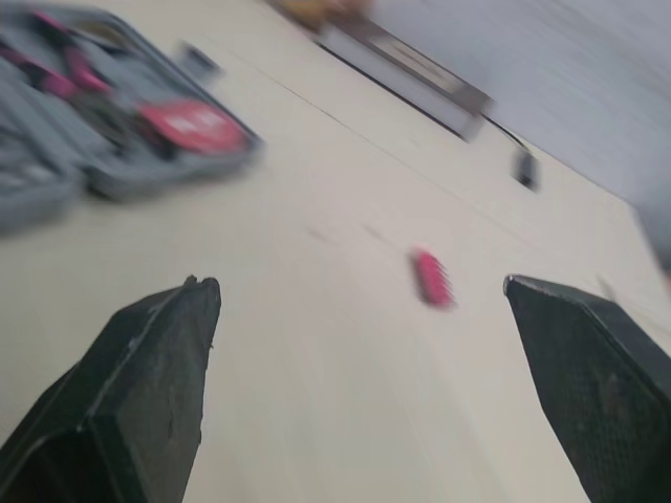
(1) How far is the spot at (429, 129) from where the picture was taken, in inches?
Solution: Its depth is about 22.8 inches.
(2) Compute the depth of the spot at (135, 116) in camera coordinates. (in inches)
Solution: Looks like 10.9 inches.
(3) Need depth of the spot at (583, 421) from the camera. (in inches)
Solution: Depth: 2.8 inches.
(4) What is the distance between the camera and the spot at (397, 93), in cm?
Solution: 61.1 centimetres or so.
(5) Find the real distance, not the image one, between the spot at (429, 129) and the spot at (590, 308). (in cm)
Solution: Around 54.7 centimetres, point to point.
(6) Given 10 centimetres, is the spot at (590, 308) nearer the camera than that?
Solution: Yes
